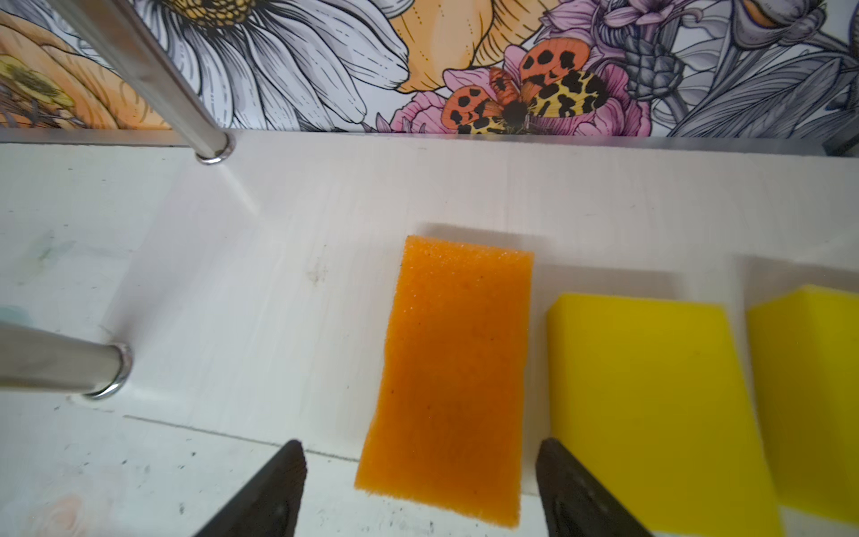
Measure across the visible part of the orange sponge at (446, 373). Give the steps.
Physical size ~ 6.6 cm
Edge pixels: (384, 361), (523, 390)
Apparent size = sqrt((523 - 384)**2 + (390 - 361)**2) = 142 px
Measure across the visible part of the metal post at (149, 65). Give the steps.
Physical size ~ 2.7 cm
Edge pixels: (130, 85), (164, 52)
Apparent size = sqrt((164 - 130)**2 + (85 - 52)**2) = 47 px
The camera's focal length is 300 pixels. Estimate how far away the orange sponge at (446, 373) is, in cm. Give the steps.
Depth = focal length * physical size / apparent size = 300 * 6.6 / 142 = 13.9 cm
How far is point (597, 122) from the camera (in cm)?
30.4
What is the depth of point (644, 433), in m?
0.124
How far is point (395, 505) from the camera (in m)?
0.198
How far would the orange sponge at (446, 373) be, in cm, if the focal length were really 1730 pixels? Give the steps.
Depth = focal length * physical size / apparent size = 1730 * 6.6 / 142 = 80.4 cm
